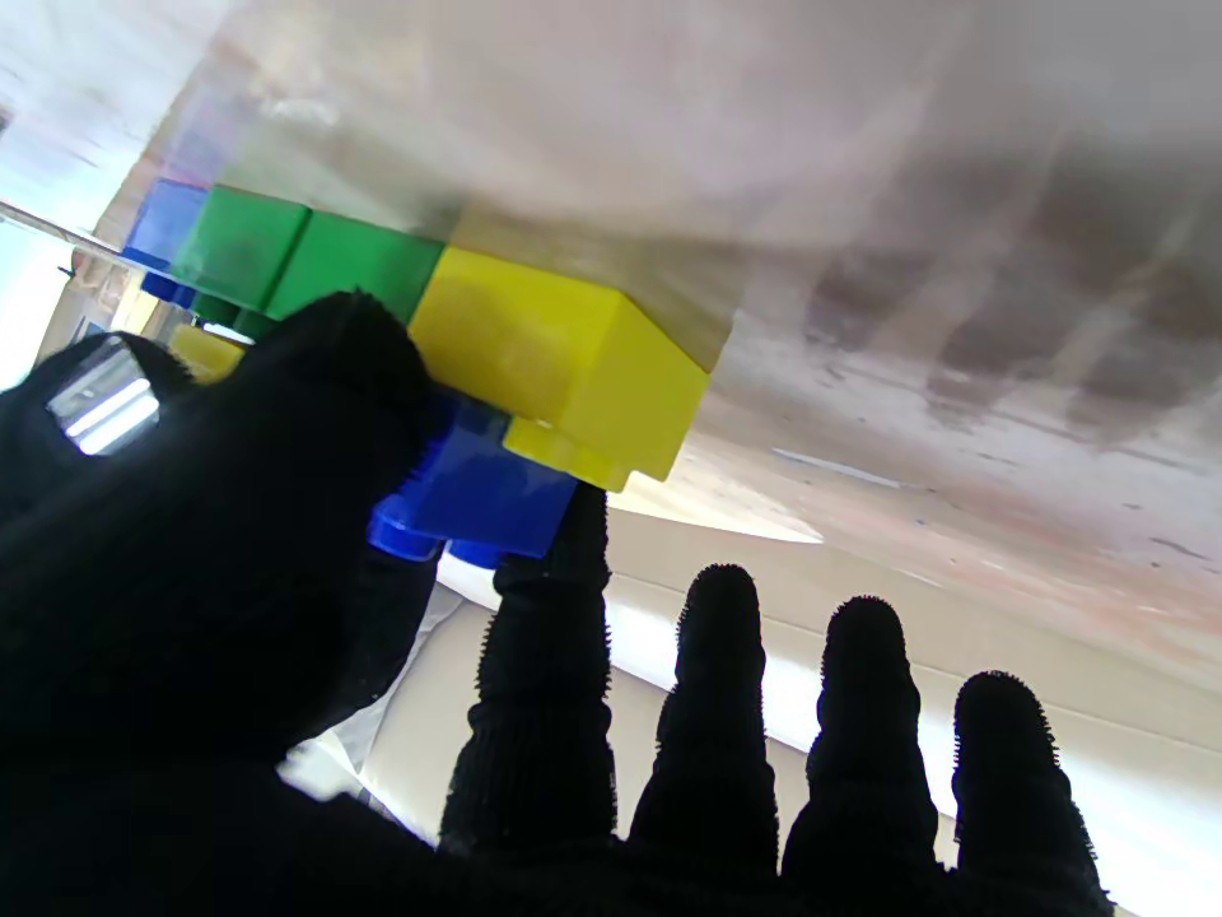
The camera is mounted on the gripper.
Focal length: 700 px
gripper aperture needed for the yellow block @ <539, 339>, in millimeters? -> 22
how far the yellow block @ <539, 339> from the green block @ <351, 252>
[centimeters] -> 4.1
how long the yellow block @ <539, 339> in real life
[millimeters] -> 41
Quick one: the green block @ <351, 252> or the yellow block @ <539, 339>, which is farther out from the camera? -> green block
